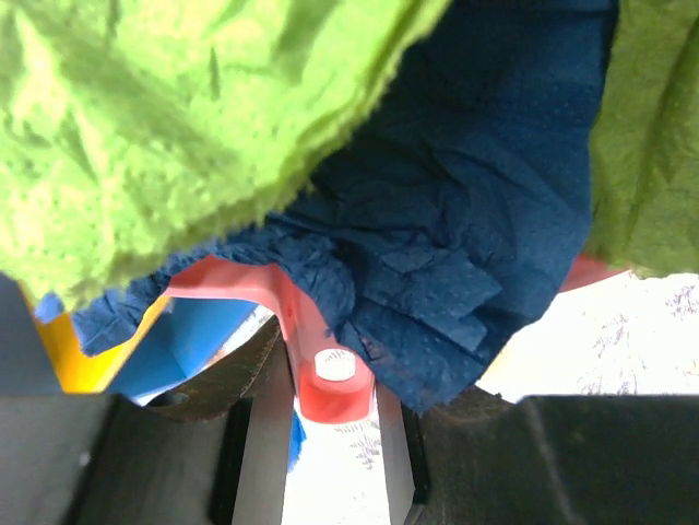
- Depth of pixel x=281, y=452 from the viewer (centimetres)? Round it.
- 10 cm
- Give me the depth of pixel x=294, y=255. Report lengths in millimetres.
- 73 mm
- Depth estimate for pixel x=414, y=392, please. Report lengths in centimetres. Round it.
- 7 cm
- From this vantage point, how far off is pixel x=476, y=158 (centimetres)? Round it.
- 7 cm
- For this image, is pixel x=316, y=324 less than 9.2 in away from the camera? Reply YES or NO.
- YES
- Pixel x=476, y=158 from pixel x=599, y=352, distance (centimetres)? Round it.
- 29 cm
